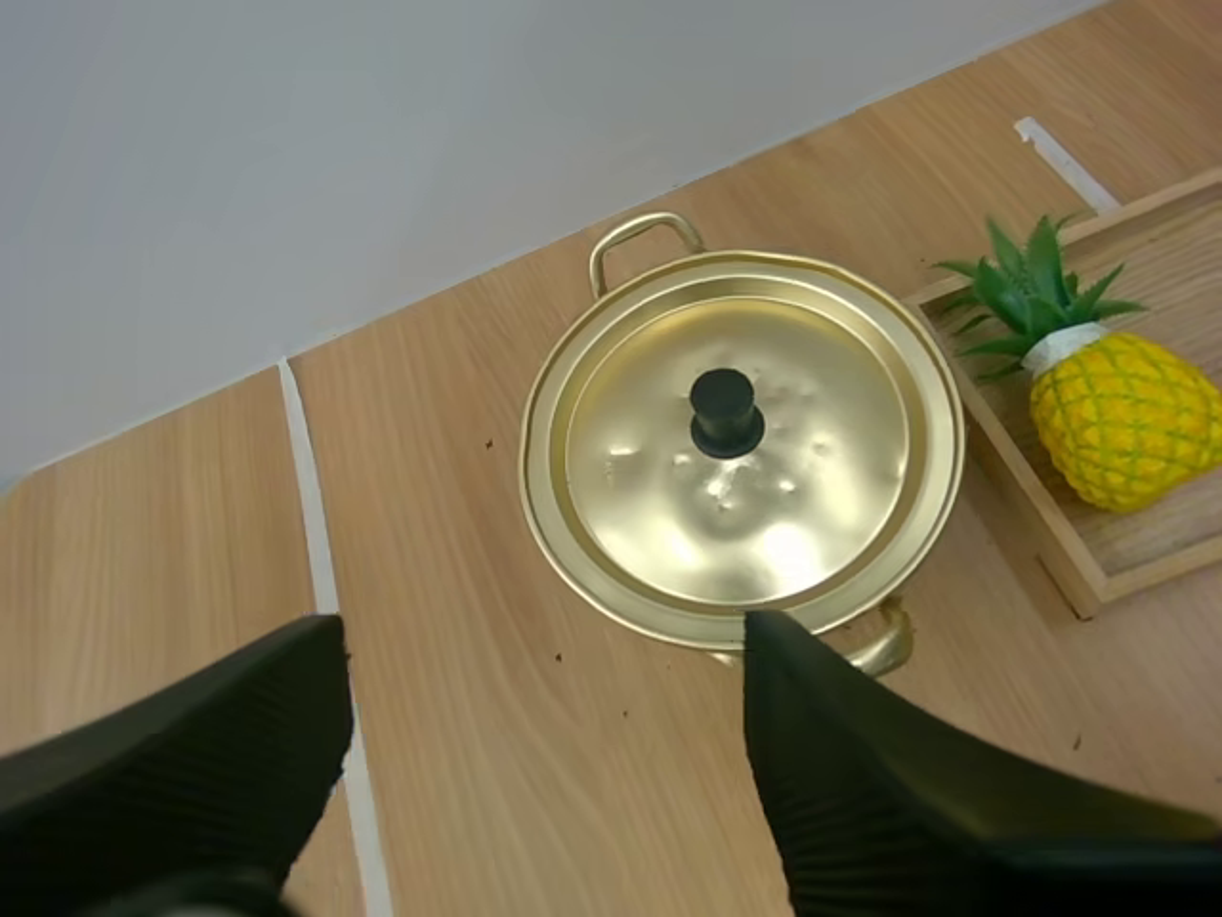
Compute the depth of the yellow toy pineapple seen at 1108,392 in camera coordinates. 27.3cm or so.
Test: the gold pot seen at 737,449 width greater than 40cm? Nope
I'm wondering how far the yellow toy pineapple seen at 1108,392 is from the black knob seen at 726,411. About 14.4cm, straight-line.
